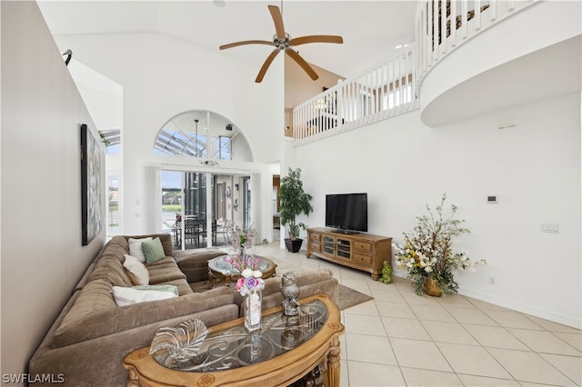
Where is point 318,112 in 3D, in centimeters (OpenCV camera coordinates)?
(72, -212, 632)

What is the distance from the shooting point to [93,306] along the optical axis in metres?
1.37

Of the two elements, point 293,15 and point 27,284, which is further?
point 293,15

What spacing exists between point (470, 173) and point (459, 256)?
121 cm

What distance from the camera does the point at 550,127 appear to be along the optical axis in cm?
283

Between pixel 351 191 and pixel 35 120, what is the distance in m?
4.84

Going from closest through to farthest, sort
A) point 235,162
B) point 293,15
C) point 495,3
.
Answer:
point 495,3, point 293,15, point 235,162

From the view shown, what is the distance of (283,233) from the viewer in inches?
265

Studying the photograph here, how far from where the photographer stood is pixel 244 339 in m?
1.39

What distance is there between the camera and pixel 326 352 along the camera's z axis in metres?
1.48

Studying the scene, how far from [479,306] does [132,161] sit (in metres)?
6.81

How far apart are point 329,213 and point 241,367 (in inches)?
178

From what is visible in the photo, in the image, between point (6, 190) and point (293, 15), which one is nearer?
point (6, 190)

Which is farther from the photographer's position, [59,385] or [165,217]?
[165,217]

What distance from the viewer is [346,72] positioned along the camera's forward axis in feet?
25.8

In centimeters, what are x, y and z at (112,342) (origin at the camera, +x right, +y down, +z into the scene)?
(-89, 75, 121)

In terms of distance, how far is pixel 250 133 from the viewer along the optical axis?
7230 mm

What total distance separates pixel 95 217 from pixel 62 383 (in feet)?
7.43

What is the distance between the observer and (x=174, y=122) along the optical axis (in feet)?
20.2

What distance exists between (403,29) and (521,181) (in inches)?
185

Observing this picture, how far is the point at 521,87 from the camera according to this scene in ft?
8.19

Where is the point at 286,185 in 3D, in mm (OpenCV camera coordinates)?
(-106, -200, 6270)

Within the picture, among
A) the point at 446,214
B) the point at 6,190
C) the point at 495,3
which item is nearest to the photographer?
the point at 6,190
